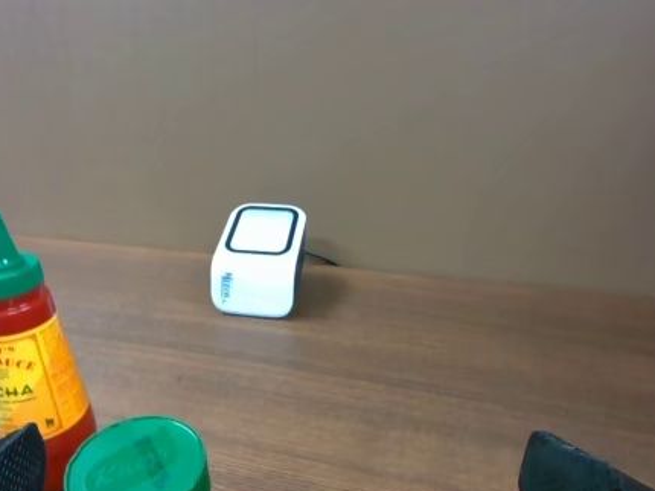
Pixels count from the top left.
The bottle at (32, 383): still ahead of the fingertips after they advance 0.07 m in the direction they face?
Yes

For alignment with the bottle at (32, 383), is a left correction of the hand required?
Yes

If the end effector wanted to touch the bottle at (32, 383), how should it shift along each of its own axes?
0.145 m to the left, then 0.103 m down, then 0.157 m forward

